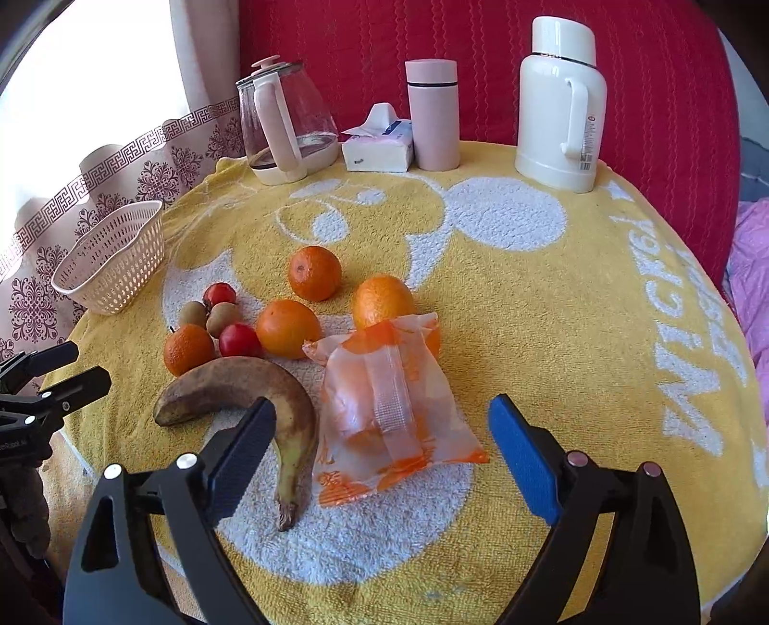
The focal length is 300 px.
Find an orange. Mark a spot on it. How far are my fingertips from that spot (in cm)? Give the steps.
Where the fingertips would meet: at (384, 398), depth ≈ 12.9 cm
Orange: at (313, 268), depth ≈ 19.6 cm
Ahead = object depth - fingertip depth = 19.6 - 12.9 = 6.7 cm
Right of the fingertips ≈ -4.8 cm
Down from the fingertips ≈ -7.0 cm
Total distance = √(ahead² + right² + down²) = √(6.7² + (-4.8)² + (-7.0)²) = 10.8 cm
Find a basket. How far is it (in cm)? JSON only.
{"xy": [134, 242], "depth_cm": 21.2}
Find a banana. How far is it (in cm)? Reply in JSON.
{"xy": [233, 381], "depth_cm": 14.7}
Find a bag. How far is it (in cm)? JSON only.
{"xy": [390, 421], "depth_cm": 10.8}
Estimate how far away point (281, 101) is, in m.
0.302
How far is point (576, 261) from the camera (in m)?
0.212
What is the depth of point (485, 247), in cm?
23.6
